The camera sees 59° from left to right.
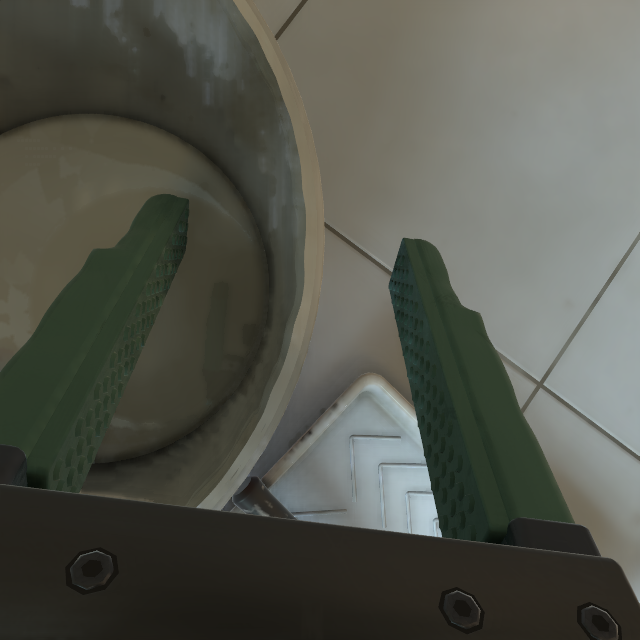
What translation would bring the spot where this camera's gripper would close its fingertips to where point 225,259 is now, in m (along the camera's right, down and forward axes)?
(-0.040, -0.008, 0.118)

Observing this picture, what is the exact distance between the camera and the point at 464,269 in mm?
546

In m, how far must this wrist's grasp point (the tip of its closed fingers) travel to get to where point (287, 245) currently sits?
0.007

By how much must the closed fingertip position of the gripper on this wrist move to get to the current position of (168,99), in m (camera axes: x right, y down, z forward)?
(-0.056, -0.070, 0.072)

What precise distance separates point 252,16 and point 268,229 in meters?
0.12

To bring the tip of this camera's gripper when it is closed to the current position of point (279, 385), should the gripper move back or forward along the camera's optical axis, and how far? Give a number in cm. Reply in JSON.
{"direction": "back", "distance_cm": 4.0}

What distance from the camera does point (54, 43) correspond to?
0.705 ft

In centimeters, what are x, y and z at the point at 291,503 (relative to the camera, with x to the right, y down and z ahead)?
(-2.5, 15.8, 48.9)

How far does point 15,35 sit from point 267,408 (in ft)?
0.59

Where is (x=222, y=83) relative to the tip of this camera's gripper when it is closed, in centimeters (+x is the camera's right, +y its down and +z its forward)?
(-2.3, -5.2, 1.2)

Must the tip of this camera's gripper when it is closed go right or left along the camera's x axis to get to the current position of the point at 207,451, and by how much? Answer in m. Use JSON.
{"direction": "left", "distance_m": 0.029}

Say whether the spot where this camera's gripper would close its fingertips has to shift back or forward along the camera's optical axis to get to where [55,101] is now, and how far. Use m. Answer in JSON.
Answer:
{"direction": "forward", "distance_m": 0.096}

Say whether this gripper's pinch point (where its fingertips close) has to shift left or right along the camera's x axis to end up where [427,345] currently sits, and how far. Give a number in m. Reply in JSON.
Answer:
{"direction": "right", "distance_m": 0.031}

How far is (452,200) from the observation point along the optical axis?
0.55 meters

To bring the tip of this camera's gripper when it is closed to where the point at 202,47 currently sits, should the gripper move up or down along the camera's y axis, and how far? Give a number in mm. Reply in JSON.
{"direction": "up", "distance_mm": 59}

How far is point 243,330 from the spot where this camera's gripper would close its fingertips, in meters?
0.12

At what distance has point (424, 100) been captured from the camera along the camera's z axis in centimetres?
54.5

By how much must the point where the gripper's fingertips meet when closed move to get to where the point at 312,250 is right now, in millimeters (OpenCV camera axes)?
(6, 7, -39)

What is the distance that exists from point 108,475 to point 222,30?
18.9 centimetres

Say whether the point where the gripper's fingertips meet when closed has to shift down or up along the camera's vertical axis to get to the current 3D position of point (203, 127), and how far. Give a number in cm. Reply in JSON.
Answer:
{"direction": "up", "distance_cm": 6.0}
